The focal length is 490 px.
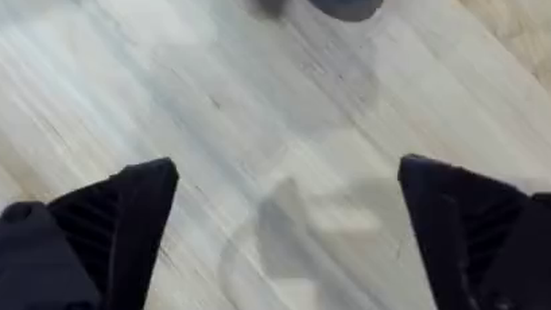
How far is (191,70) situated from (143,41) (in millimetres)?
53

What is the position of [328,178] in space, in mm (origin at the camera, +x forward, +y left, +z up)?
(424, -45, -20)

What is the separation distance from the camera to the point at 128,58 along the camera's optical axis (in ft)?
1.469

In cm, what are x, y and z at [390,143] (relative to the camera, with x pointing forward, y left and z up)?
(41.6, -9.7, 1.0)

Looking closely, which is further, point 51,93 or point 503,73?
point 51,93

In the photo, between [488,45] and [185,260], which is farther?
[185,260]

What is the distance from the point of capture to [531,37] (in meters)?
0.398

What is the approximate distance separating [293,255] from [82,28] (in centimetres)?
28.1

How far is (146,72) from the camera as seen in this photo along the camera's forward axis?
44.6 centimetres

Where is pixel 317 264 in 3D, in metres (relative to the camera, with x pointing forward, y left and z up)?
(0.426, -0.036, -0.094)

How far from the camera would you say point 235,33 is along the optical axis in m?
0.434

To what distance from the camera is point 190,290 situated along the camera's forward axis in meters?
0.442

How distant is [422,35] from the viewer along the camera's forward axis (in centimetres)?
41.0

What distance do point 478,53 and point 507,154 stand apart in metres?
0.087

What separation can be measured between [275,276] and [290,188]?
0.078m

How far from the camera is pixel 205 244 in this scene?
440 mm

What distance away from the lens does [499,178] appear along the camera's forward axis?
405 mm

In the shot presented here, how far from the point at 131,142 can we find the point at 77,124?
0.179 ft

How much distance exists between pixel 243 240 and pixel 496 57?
265mm

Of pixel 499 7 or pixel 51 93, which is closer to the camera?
pixel 499 7

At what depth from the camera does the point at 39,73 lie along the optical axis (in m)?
0.460
